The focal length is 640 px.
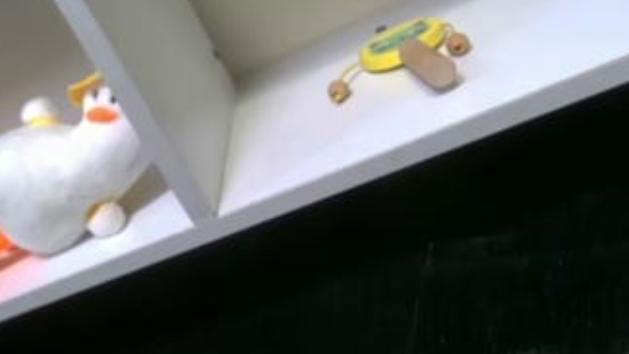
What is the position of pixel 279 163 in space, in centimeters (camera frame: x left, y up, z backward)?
(1.9, 0.7, -33.6)

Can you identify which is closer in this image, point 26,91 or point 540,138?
point 540,138

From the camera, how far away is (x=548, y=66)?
0.305 meters

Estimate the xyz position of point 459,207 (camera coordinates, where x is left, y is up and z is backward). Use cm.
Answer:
(-8.4, -1.8, -39.2)

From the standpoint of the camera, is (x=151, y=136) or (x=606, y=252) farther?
(x=606, y=252)

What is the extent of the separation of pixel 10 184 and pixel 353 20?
268 mm

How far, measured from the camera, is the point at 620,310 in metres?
0.291

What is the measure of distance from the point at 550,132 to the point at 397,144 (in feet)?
0.503

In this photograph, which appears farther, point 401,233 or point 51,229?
point 401,233

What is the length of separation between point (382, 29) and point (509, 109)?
6.42 inches

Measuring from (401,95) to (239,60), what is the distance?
0.571 ft

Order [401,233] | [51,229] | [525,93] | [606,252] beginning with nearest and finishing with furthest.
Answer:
[525,93], [606,252], [51,229], [401,233]

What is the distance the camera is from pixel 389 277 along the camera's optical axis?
0.364m

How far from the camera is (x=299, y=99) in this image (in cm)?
39.8

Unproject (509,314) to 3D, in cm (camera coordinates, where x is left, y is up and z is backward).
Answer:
(-9.0, -6.4, -31.3)

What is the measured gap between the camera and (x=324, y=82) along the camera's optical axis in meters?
0.406

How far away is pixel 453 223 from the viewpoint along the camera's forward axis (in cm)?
38.3

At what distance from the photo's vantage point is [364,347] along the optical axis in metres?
0.329

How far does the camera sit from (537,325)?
0.301 metres

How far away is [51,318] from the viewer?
1.558ft

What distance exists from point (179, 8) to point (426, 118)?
0.610ft

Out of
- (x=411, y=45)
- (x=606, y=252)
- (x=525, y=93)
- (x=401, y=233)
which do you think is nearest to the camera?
(x=525, y=93)

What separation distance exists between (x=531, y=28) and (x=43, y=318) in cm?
39.9
